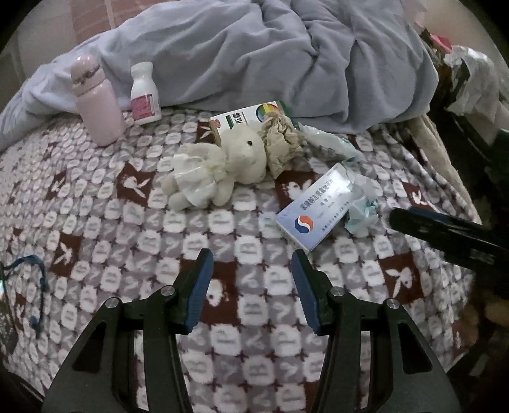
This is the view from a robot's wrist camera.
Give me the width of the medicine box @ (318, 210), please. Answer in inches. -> 2
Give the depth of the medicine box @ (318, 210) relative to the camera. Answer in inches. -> 7
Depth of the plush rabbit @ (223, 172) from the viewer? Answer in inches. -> 7
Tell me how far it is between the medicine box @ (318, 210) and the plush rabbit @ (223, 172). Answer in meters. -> 0.10
